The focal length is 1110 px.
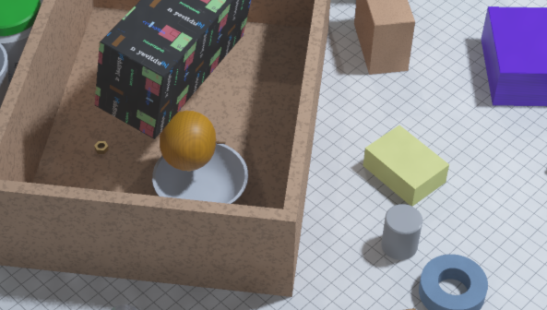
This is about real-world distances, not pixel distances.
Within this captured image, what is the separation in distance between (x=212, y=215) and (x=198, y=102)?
0.906 feet

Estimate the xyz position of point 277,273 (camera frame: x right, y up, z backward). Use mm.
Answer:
(4, -113, -1062)

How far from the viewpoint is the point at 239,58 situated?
1304 mm

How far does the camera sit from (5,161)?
107.5 centimetres

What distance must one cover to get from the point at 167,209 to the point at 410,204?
28.6 centimetres

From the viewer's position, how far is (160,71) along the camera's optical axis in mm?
1038

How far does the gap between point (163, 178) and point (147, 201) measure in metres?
0.151

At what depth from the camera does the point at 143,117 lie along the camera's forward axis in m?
1.094

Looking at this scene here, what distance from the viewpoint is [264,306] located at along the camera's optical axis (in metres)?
1.080

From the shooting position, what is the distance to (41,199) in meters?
1.019

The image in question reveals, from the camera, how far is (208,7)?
1098mm

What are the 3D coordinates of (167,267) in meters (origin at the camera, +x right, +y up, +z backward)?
(-0.102, -0.108, -1.076)

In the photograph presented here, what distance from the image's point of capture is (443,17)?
4.466 feet

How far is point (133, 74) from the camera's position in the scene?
105.5 centimetres

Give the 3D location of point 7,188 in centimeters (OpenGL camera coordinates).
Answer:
(-24.2, -3.1, -101.9)
